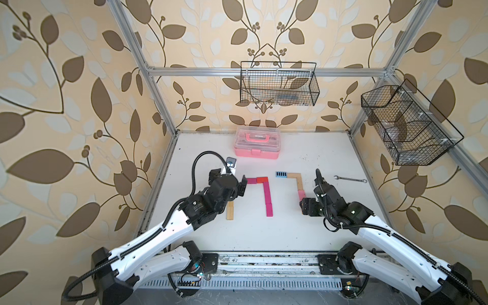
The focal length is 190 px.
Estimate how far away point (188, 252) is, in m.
0.65
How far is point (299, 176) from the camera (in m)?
1.03
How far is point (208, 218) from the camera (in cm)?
51.8
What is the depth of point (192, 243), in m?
0.69
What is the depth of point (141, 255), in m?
0.42
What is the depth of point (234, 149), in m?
1.05
